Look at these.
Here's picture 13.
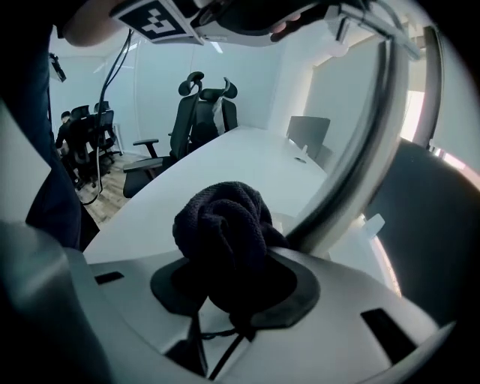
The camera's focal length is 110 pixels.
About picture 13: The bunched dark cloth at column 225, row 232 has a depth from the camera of 7.9 cm.
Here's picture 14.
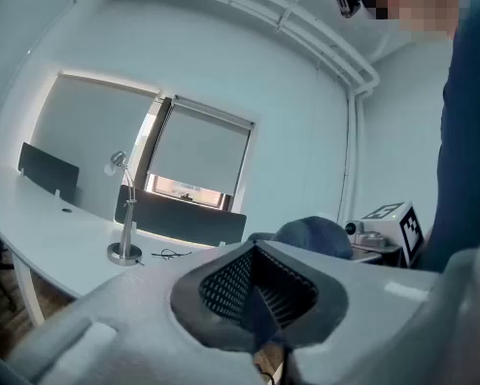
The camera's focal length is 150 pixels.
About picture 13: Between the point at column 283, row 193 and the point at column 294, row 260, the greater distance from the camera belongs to the point at column 283, row 193.
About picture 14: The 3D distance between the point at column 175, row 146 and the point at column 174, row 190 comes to 48.4 cm.
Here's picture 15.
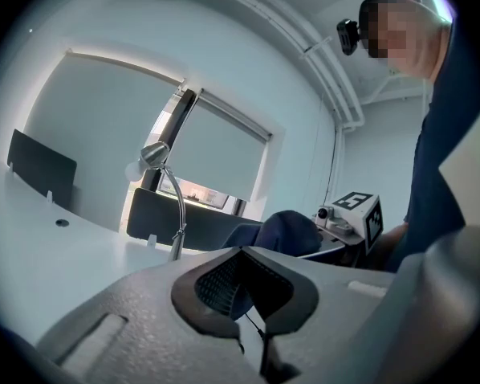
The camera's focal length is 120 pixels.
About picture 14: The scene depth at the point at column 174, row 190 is 140.2 cm.
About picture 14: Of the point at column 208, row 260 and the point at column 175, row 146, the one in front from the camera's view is the point at column 208, row 260.
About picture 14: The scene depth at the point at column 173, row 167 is 107.3 cm.
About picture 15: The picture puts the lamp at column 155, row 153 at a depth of 23.9 cm.
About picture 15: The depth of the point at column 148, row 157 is 23.3 cm.
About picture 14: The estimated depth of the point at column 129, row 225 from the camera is 54.1 cm.
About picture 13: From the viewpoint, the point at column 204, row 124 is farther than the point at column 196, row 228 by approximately 114.8 cm.
